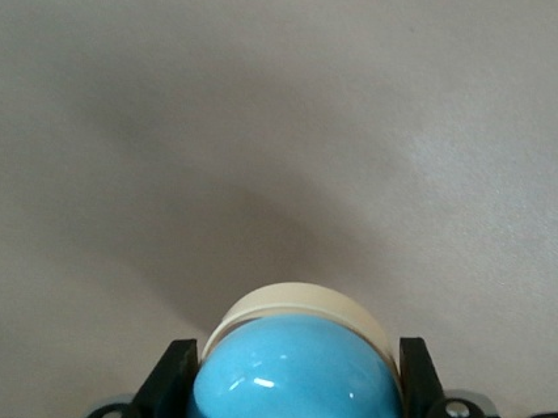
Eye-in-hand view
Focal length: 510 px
<question>Not the pixel distance, the real one: how far is the blue bell seen at column 295, row 401 from point column 541, row 235 in centimetres? Digits only.</question>
<answer>14.5</answer>
<question>Is point column 329, row 317 nearer to the point the photo was taken from than point column 499, row 54? Yes or no?</question>
<answer>yes</answer>
<question>How do the blue bell seen at column 295, row 401 and point column 432, row 295 compare, which is closer to the camera?</question>
<answer>blue bell seen at column 295, row 401</answer>
<question>What's the depth of point column 176, row 199 in this frame in centimetres? Digits only.</question>
<answer>22.6</answer>
<question>Less than 30 centimeters between the lens and point column 520, row 139? Yes or no?</question>
<answer>yes</answer>
<question>Calculate the distance from point column 329, row 317 to point column 176, row 199. In centimetres, please. Digits only.</question>
<answer>10.7</answer>
<question>Point column 541, row 235 — depth in centimetres? Digits only.</question>
<answer>21.1</answer>
